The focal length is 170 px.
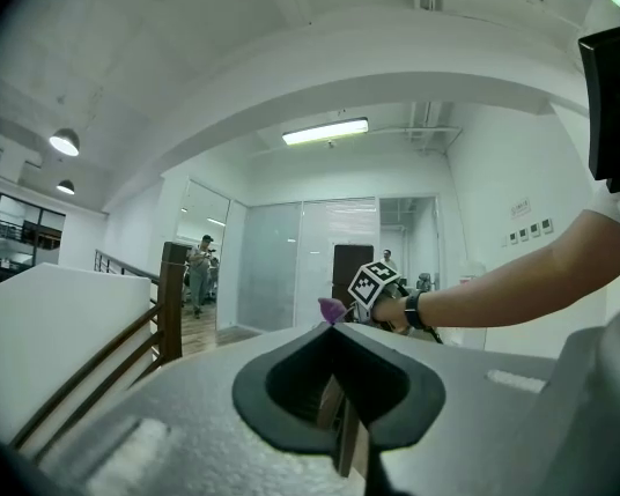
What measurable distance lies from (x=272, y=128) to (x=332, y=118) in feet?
3.32

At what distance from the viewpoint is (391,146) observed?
2.38 meters

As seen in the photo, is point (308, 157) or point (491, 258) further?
point (308, 157)

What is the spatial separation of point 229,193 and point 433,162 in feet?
11.16

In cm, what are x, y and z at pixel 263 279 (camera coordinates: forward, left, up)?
(301.4, 81.8, -54.6)

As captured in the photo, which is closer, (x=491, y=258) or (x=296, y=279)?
(x=491, y=258)

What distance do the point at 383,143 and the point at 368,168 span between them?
0.52 m

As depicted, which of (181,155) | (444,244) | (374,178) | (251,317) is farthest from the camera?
(251,317)

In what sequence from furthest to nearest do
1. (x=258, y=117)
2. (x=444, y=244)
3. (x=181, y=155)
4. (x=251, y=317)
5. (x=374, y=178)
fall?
(x=251, y=317), (x=374, y=178), (x=444, y=244), (x=181, y=155), (x=258, y=117)

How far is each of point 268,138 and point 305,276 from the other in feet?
8.12

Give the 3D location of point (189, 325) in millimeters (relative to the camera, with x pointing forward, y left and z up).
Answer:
(2558, 2039, -1306)

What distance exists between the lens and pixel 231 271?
10.095 ft

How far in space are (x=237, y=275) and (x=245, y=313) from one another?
71.4 centimetres

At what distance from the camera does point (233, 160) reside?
9.480 ft

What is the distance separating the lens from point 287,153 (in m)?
3.14

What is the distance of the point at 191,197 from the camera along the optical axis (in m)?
2.40

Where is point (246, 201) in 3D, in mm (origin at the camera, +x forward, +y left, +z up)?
(3290, 1244, 894)

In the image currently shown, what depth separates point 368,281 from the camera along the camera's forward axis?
1.095ft

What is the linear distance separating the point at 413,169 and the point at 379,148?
25.85 inches

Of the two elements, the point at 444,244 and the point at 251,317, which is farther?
the point at 251,317

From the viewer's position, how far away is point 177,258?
1.18 meters

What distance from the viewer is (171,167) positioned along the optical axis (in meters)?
1.60

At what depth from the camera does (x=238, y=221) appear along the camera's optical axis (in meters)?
3.23
